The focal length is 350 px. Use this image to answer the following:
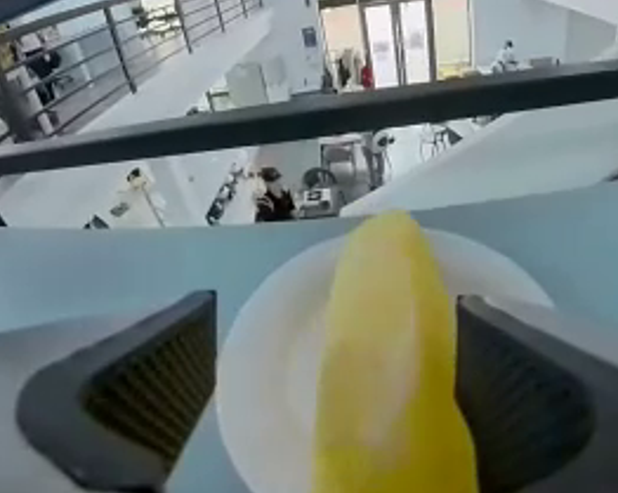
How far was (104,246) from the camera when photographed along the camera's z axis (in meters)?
0.289

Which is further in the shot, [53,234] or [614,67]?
[53,234]

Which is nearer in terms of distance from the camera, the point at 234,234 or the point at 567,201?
the point at 567,201

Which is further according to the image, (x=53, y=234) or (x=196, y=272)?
(x=53, y=234)

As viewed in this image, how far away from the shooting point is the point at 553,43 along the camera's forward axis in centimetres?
566.6

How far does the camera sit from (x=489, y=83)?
25.1 centimetres

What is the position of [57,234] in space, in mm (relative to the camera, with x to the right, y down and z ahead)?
(-241, 3, 320)

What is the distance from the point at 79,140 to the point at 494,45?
7.881m

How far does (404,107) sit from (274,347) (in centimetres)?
20.8

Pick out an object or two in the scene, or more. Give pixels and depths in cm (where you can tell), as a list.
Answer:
- corn cob (388, 423)
- plate (260, 404): 16.0 cm

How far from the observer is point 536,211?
210mm

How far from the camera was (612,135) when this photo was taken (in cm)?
167.9

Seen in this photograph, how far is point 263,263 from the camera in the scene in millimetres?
237

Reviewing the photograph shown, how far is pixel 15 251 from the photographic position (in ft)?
1.014

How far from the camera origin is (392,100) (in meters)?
0.269

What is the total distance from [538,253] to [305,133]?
0.669 ft

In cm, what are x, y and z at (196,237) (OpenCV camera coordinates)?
(-8.5, -0.5, 27.5)

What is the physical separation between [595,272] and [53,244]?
41.3 cm
